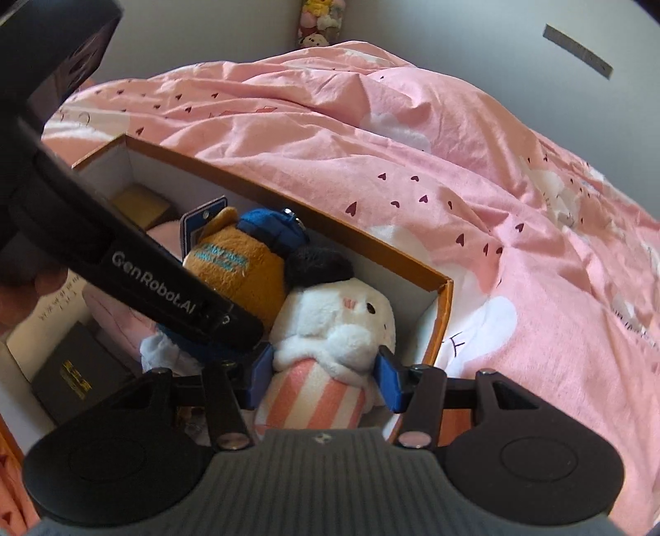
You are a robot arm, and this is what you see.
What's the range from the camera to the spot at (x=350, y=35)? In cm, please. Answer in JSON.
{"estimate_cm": 149.4}
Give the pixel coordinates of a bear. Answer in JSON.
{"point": [235, 268]}
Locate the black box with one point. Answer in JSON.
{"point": [78, 379]}
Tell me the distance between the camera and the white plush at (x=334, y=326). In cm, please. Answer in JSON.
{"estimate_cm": 13.6}
